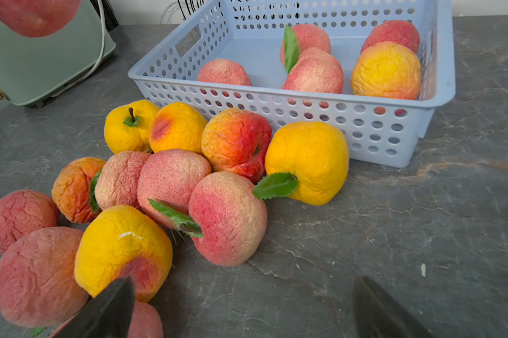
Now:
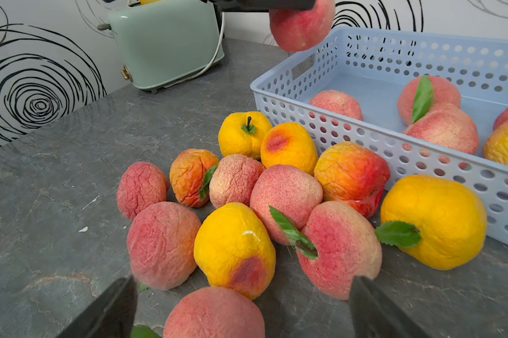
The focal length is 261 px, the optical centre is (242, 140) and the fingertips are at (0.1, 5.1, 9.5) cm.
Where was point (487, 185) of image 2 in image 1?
[344, 116]
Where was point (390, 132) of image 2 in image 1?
[259, 89]
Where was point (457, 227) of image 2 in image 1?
[318, 163]
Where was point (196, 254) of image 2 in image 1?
[75, 276]
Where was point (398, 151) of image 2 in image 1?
[272, 106]
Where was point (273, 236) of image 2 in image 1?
[166, 226]
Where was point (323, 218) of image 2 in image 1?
[200, 194]
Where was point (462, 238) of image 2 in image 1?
[324, 172]
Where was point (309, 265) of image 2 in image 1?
[199, 243]
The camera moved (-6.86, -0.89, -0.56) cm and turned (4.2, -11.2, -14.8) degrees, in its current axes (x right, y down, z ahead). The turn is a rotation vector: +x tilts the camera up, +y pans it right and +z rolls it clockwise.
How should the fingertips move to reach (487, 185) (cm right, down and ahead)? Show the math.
Match in image 1: (344, 116)
Lens distortion: small
With the camera's turn undone = (344, 116) rotated by (-4.2, 11.2, 14.8) degrees = (409, 170)
Shift in x = 409 - 487 = -78 px
Pixels from centre = 409 - 242 = 167 px
Depth = (focal length * move right - pixels from centre * move ahead) / shift = (261 * (-6.86) - 167 * (-0.56)) / (-78) = (-1790.46 - (-93.52)) / (-78) = -1696.94 / (-78) = 21.8 cm
Right of the camera ~ 20.6 cm
Down from the camera ~ 3.5 cm
From the fingertips = (right, down, depth) - fingertips = (20.6, 3.5, 21.8) - (0.1, 5.1, 9.5) = (20.5, -1.6, 12.3) cm
Is that point where the fingertips would close? no
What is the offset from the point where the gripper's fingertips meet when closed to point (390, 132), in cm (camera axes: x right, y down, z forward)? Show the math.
Match in image 1: (259, 89)
Lens distortion: small
With the camera's turn undone = (259, 89) rotated by (-4.2, 11.2, 14.8) degrees = (321, 120)
Shift in x = 321 - 390 = -69 px
Pixels from centre = 321 - 242 = 79 px
Depth = (focal length * move right - pixels from centre * move ahead) / shift = (261 * (-6.86) - 79 * (-0.56)) / (-69) = (-1790.46 - (-44.24)) / (-69) = -1746.22 / (-69) = 25.3 cm
Right of the camera = (x - centre x) * depth / focal length = (390 - 242) * 25.3 / 261 = 14.3 cm
Down from the camera = (y - centre y) * depth / focal length = (132 - 140) * 25.3 / 261 = -0.8 cm
From the fingertips = (right, down, depth) - fingertips = (14.3, -0.8, 25.3) - (0.1, 5.1, 9.5) = (14.2, -5.9, 15.8) cm
Is that point where the fingertips would close? no
